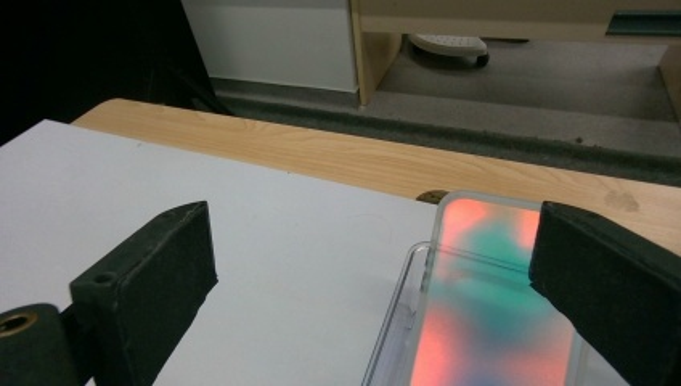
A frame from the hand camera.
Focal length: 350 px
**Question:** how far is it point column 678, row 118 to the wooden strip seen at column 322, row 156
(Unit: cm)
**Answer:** ~147.8 cm

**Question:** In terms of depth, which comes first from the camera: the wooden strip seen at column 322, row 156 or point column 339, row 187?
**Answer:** point column 339, row 187

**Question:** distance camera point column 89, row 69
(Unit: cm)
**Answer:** ~116.7 cm

